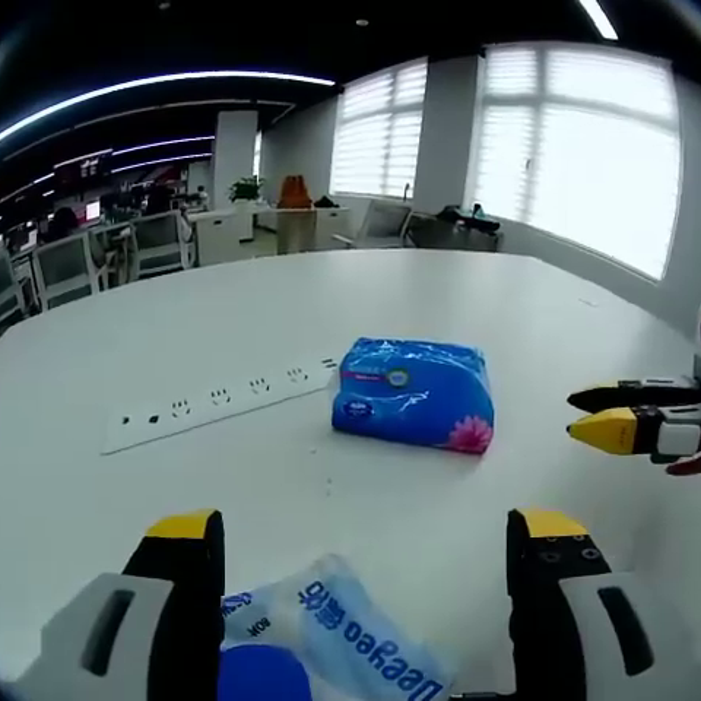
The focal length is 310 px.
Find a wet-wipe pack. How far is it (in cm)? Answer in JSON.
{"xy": [311, 628], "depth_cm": 11.6}
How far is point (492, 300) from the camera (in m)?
0.645
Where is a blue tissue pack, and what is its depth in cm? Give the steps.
Position in the image: (418, 393)
Edges: (341, 379), (491, 403)
Size in the image = √((491 - 341)² + (403 - 379)²) = 152 px
Real size ≈ 12.7 cm
Distance from the camera = focal length · real size / size in the image = 310 · 12.7 / 152 = 25.9 cm
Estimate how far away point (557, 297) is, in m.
0.799
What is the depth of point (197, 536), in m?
0.076
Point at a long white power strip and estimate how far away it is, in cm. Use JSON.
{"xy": [139, 424], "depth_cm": 23.0}
